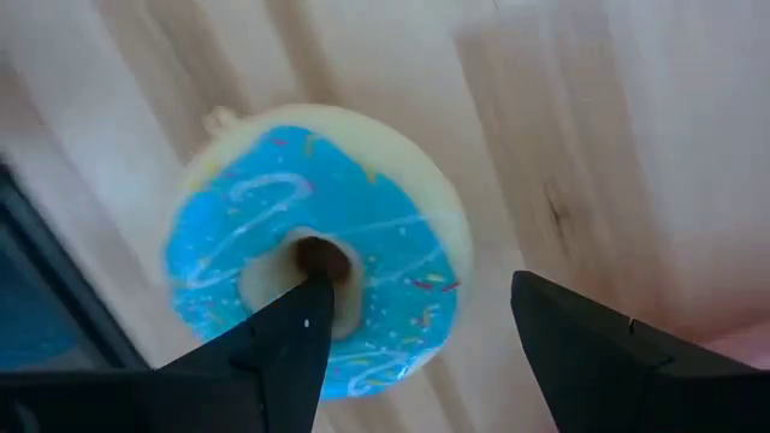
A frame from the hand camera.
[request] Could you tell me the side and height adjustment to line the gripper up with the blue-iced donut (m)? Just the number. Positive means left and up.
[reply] (0.029, 0.011)
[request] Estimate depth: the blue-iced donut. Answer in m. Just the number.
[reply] 0.101
